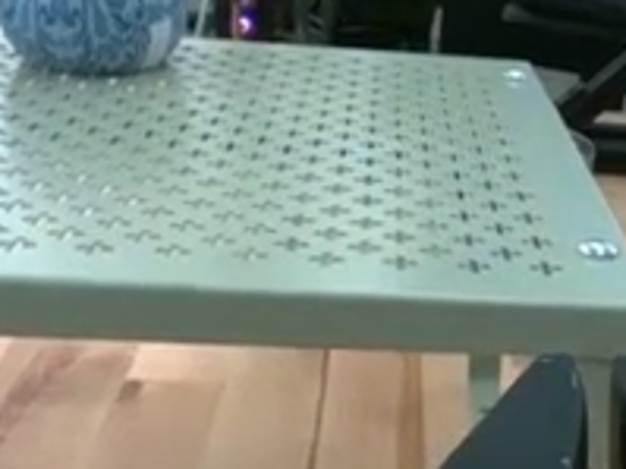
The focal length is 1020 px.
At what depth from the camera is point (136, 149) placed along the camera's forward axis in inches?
11.77

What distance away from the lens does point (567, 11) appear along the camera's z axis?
76.4 cm

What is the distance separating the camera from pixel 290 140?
30.3cm

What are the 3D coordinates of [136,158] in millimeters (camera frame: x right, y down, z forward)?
(-46, -21, 290)

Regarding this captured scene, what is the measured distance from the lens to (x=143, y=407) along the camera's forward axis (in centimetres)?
38.3

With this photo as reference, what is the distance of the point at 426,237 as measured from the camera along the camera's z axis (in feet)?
0.769

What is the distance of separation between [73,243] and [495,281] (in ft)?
0.311

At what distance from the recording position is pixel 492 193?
0.859 ft

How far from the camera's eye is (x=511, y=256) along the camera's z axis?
0.223 m

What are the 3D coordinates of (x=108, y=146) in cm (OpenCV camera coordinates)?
(-5.5, -2.5, 29.9)

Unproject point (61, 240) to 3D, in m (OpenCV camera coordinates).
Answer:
(-0.054, 0.001, 0.242)

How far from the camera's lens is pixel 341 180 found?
10.72 inches

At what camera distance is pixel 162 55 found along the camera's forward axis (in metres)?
0.371
